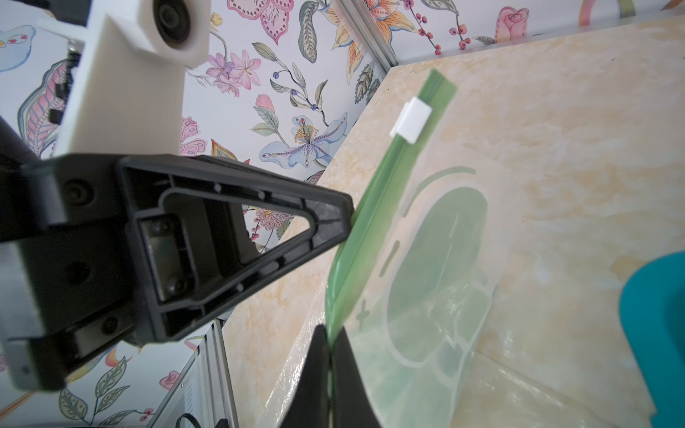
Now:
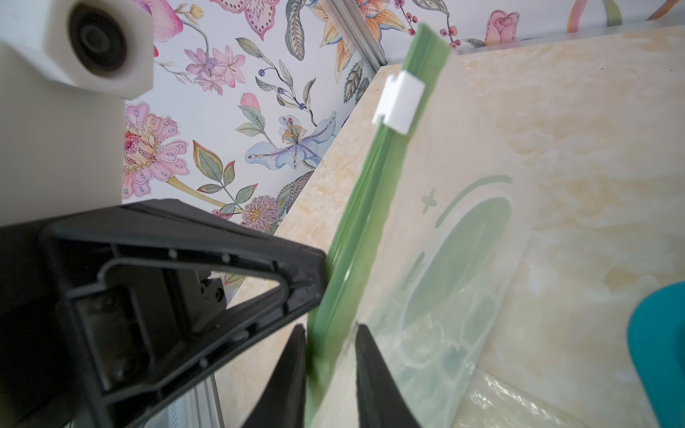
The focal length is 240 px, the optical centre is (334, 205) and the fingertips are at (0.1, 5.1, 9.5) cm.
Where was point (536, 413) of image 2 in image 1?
[538, 398]
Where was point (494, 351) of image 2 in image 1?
[497, 337]
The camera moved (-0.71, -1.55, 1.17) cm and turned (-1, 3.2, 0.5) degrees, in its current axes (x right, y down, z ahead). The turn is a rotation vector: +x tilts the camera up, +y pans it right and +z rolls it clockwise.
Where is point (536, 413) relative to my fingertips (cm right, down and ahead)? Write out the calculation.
In image 1: (538, 398)
Lens distortion: small
Corrected for the turn = (538, 398) rotated by (1, -3.2, -0.5) degrees = (515, 381)
Disparity in y = 381 - 413 = -32 px
Pixels from centre = 381 - 205 = 176 px
Depth = (focal length * move down - pixels from centre * move ahead) / disparity = (240 * (-1.55) - 176 * 1.17) / (-32) = (-372 - 205.92) / (-32) = -577.92 / (-32) = 18.1 cm
Right of the camera ~ 15.2 cm
Down from the camera ~ 14.7 cm
From the fingertips = (right, down, depth) - fingertips = (15.2, 14.7, 18.1) - (0.1, 5.1, 9.5) = (15.1, 9.6, 8.6) cm
If I closed now, would that point be between the fingertips? no
